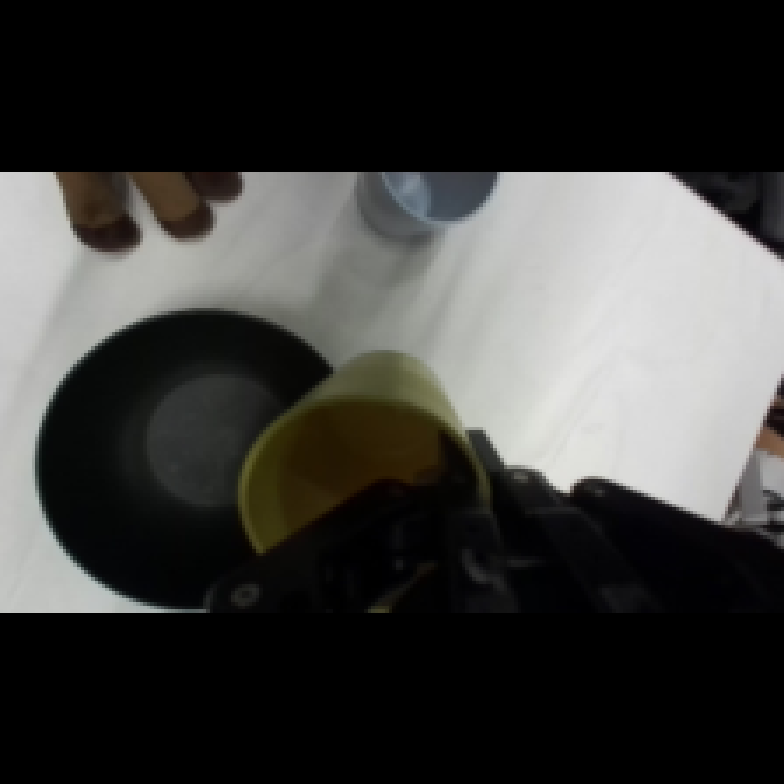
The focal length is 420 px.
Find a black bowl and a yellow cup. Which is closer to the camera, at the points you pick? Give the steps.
Black bowl: pixel (85, 460), depth ≈ 24.7 cm
Yellow cup: pixel (358, 453), depth ≈ 20.0 cm
Depths: 20.0 < 24.7
Closer: yellow cup
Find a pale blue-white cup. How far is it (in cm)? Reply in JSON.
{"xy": [425, 197], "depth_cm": 32.1}
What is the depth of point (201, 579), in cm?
26.3
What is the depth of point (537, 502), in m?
0.107
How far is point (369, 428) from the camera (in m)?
0.199
